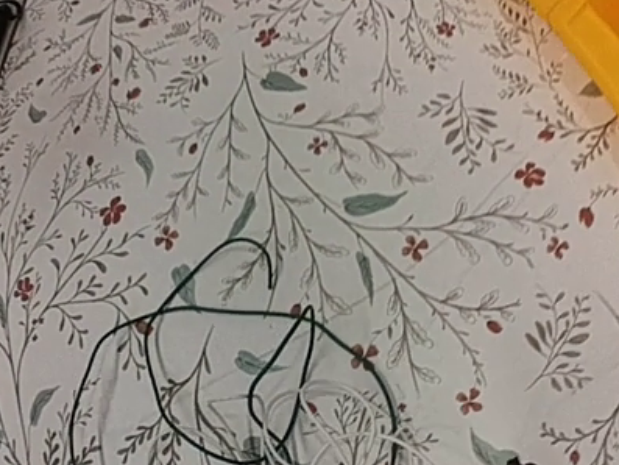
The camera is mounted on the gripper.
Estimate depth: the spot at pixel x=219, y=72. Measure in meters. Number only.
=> 0.356
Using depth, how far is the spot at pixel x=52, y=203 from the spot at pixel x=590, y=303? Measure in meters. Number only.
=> 0.331
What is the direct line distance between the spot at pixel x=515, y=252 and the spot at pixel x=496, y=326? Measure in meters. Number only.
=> 0.042
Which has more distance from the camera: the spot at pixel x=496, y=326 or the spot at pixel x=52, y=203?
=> spot at pixel x=52, y=203
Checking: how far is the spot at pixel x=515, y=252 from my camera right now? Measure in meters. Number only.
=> 0.259
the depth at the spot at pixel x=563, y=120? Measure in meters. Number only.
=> 0.290
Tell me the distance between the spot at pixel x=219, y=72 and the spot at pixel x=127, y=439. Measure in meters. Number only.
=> 0.243
